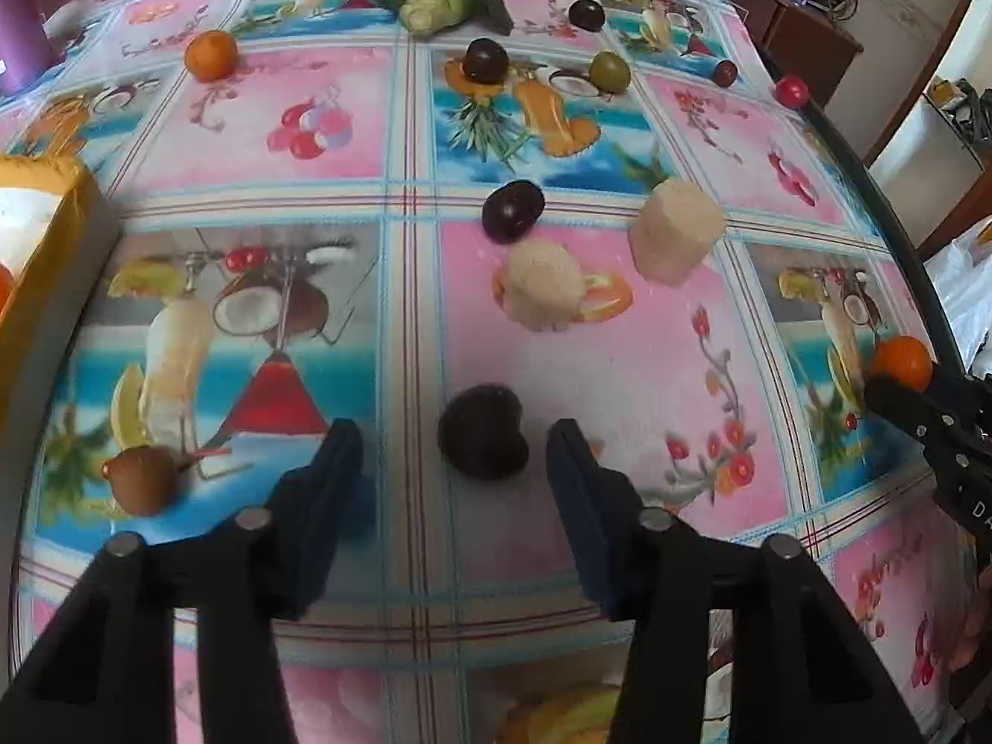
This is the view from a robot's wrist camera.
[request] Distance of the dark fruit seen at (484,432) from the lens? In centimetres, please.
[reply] 11.4 cm
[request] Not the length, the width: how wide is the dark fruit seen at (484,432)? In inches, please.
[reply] 0.9 in
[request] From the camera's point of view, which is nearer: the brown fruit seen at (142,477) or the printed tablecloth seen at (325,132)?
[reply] The brown fruit
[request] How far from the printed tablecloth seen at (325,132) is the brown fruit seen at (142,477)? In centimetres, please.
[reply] 16.2 cm
